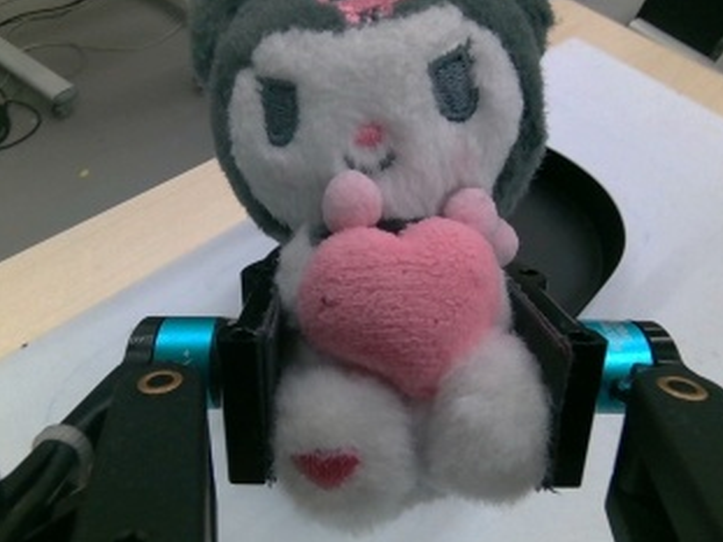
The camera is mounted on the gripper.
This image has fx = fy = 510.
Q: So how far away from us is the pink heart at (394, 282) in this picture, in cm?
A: 6.0 centimeters.
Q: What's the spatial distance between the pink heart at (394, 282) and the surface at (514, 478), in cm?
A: 3.1 centimeters.
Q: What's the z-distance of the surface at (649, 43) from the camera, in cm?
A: 61.1 centimeters.
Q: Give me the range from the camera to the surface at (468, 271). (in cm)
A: 6.4 centimeters.
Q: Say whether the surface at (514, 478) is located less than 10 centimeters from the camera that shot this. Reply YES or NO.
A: YES.
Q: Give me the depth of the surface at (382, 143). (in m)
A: 0.066 meters.
